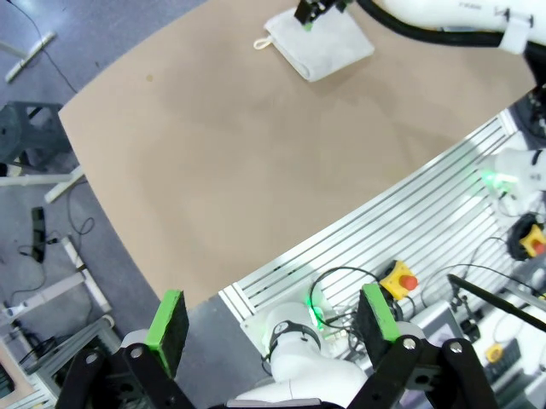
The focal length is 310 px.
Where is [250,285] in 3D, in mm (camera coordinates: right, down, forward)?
(-58, 203, 815)

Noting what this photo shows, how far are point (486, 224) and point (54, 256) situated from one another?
7.279 feet

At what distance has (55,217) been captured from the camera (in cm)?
159.3

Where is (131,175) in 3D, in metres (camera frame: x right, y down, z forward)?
(-0.318, -0.080, 0.651)

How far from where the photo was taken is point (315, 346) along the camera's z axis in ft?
2.073

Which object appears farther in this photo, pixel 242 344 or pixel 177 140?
pixel 242 344

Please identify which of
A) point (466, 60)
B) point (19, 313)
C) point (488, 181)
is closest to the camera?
point (466, 60)

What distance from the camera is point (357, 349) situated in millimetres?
797

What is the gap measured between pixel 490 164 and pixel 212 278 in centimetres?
84.4

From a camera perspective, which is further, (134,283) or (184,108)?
(134,283)

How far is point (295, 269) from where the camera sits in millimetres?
809

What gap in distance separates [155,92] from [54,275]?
1665 mm

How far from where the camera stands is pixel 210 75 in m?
0.629

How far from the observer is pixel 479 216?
2.595ft

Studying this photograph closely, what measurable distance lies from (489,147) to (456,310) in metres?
0.506

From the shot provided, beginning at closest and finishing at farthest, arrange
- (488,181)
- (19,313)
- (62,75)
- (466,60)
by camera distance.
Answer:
(466,60), (488,181), (19,313), (62,75)

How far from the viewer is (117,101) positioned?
2.084ft

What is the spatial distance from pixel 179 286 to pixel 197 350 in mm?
1187

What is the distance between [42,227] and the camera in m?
1.578

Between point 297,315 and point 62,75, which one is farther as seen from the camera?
point 62,75

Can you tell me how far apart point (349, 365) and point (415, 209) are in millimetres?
493

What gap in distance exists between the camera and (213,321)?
162.6 centimetres

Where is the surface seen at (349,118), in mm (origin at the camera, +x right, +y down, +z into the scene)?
(167, -199, 635)
